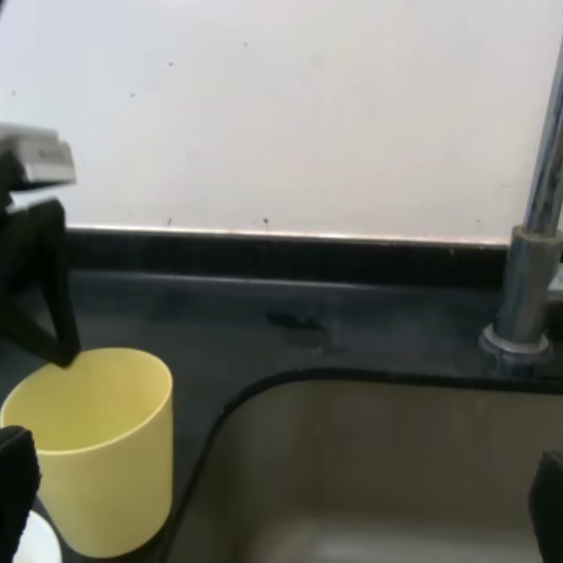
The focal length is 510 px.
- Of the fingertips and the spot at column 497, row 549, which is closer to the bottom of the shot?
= the spot at column 497, row 549
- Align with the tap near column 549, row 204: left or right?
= right
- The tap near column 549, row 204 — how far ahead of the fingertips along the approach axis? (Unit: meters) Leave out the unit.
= 0.280
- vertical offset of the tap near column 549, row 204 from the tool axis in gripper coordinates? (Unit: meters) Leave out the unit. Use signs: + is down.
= 0.043
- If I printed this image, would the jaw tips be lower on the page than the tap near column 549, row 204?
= yes
